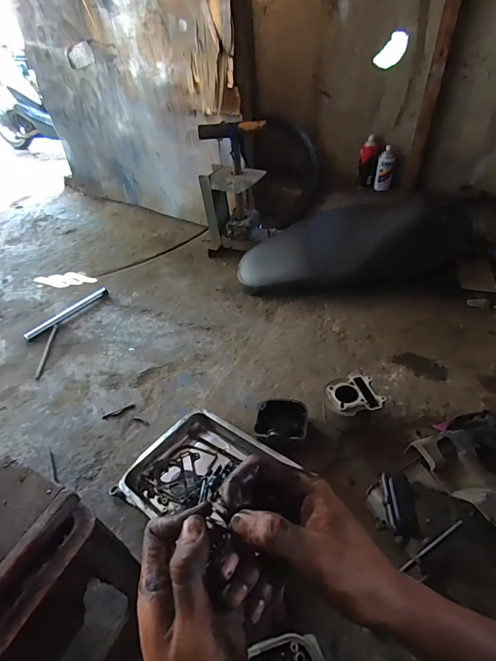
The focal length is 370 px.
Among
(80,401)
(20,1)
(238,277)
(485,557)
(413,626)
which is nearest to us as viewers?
(413,626)

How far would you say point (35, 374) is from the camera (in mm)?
1186

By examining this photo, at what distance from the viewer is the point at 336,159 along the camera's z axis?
59.74 inches

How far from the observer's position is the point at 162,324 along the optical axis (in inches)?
51.17

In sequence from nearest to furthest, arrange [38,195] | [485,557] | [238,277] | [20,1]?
[485,557] < [238,277] < [20,1] < [38,195]

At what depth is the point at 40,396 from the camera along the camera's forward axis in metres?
1.116

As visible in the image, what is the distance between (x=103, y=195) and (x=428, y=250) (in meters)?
1.722

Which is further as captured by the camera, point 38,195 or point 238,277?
point 38,195

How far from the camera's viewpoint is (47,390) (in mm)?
1133

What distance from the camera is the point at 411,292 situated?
46.60 inches

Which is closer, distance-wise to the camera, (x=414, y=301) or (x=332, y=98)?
(x=414, y=301)

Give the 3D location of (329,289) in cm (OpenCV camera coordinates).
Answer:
(27.6, -13.7, 125.2)

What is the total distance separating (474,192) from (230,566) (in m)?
1.475

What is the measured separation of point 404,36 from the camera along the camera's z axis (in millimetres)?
1163

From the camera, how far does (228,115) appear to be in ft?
4.301

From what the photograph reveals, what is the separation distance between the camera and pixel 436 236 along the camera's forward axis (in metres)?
1.150

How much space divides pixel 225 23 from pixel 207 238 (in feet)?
2.513

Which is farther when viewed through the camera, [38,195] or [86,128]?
[38,195]

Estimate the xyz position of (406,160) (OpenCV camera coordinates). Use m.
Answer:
(0.586, -0.628, 1.370)

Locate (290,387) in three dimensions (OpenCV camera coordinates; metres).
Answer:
(0.116, 0.155, 1.006)

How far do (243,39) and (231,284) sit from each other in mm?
777

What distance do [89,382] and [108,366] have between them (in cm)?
7.3

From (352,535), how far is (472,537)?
0.554 metres
